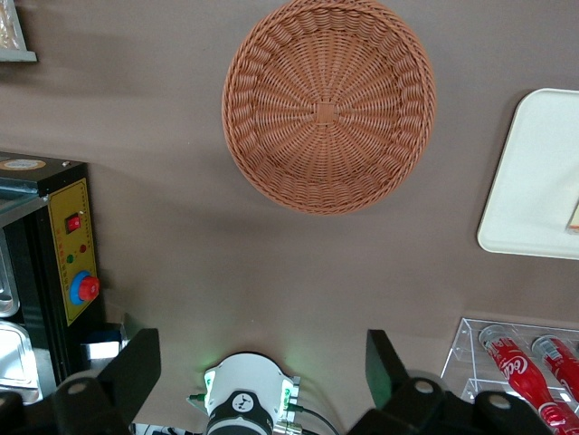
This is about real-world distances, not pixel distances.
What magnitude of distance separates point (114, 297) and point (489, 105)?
0.737 m

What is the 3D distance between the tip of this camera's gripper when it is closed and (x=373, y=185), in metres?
0.411

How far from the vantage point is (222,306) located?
68.1 cm

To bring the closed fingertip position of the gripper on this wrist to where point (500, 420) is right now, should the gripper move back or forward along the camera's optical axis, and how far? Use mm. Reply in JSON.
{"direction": "back", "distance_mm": 75}

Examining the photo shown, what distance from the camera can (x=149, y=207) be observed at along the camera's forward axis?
60.8 cm

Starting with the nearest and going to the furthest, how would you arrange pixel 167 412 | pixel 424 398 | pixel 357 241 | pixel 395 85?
pixel 424 398
pixel 395 85
pixel 357 241
pixel 167 412

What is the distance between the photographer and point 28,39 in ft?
1.682

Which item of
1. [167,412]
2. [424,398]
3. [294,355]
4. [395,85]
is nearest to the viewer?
[424,398]

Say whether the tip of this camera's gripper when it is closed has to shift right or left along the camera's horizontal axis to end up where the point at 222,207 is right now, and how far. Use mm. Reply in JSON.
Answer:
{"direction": "left", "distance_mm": 107}

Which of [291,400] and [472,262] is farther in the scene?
[291,400]

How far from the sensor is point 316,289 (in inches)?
25.89

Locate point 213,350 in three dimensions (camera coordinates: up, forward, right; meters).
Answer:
(-0.265, 0.724, -0.161)

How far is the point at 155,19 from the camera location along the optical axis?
49.5 cm

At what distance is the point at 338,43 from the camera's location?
1.589ft

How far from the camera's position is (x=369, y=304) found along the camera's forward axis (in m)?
0.665

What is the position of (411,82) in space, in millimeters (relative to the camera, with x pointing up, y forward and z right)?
(190, 477, 163)

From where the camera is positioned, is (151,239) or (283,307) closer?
(151,239)

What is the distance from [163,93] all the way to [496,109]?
50.3 centimetres

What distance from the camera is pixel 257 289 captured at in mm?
663

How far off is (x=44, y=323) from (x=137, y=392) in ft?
1.790

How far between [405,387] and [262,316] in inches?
23.80

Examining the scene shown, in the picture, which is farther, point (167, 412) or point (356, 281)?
point (167, 412)

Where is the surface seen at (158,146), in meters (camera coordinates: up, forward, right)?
(0.122, 0.565, -0.215)

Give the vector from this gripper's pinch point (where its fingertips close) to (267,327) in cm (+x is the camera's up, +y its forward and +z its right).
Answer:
(-15.6, 53.2, -3.7)

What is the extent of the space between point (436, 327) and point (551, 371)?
0.669 feet

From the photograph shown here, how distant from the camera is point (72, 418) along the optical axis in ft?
0.299

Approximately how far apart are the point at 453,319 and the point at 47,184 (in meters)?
0.717
